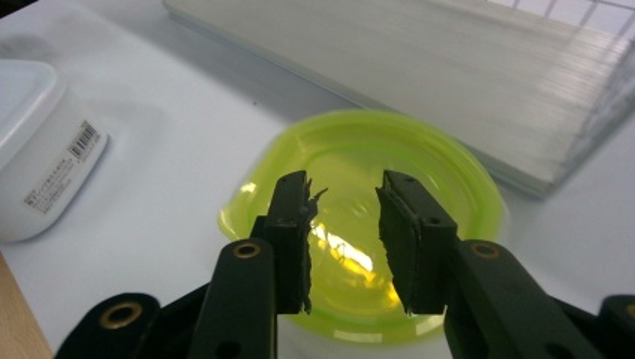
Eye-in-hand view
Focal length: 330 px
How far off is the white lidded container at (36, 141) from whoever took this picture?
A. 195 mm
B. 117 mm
A.

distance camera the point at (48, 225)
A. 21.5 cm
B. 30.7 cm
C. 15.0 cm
A.

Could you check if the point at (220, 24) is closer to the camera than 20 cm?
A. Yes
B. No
B.

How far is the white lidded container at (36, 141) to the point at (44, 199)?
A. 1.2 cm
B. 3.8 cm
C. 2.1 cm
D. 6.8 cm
B.

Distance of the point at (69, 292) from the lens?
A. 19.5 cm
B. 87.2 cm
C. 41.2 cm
A.

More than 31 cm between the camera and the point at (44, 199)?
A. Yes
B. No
B.

